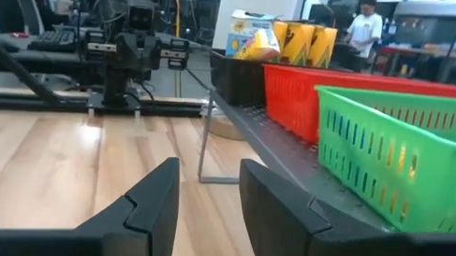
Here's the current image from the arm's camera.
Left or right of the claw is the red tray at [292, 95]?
Right
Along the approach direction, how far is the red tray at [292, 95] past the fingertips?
17.6 cm
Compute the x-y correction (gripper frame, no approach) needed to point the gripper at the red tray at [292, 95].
8.9 cm right; 2.4 cm down
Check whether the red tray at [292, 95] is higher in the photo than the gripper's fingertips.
Yes
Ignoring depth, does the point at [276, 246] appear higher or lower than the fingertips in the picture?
Lower
